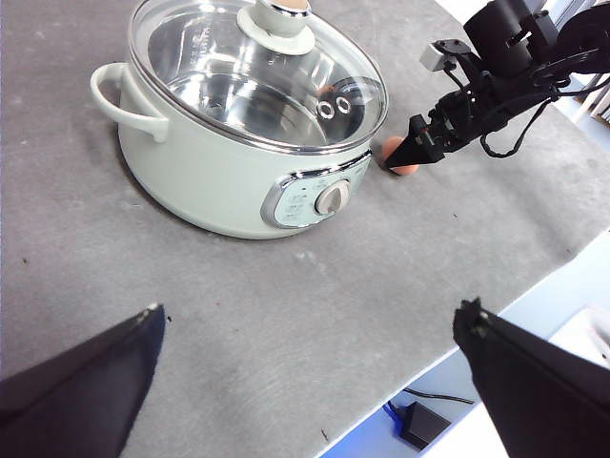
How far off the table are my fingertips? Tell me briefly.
The drop is 9.4 inches.
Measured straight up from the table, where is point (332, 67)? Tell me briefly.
Its height is 4.8 inches.
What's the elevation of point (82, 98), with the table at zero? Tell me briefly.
Its height is 0.0 inches.
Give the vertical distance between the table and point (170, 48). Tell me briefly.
It's 4.2 inches up.
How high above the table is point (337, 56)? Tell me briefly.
Its height is 5.1 inches.
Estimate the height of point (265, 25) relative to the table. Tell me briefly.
It's 6.9 inches up.
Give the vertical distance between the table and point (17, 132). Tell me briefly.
It's 0.0 inches up.
